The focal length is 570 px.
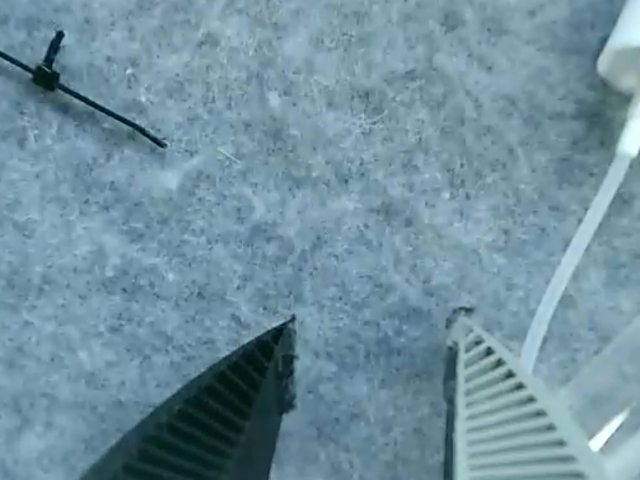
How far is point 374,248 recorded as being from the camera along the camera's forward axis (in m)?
0.134

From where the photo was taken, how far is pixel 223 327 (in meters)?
0.136

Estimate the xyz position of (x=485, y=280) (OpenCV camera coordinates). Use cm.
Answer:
(3.8, 0.9, 13.1)

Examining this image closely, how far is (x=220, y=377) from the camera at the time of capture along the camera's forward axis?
107mm

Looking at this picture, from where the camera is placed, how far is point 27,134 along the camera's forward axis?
5.64 inches

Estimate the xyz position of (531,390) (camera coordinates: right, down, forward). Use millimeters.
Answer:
(36, 26, 98)

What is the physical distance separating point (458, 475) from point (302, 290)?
61 mm

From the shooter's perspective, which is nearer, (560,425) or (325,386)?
(560,425)

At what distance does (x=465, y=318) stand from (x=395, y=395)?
24mm

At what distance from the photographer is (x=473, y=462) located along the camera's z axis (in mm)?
85

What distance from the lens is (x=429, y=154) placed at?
0.439 ft

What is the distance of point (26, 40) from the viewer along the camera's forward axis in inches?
5.71

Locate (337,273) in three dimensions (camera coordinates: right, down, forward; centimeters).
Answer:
(0.4, 0.8, 13.4)

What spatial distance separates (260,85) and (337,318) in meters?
0.058

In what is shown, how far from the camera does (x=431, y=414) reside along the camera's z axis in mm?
131

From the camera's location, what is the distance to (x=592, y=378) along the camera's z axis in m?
0.128

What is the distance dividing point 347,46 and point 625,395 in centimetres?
10.0

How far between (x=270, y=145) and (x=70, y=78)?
0.053 meters

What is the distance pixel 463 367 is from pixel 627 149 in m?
0.063

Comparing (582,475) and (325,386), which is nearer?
(582,475)

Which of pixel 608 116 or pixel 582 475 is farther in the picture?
pixel 608 116
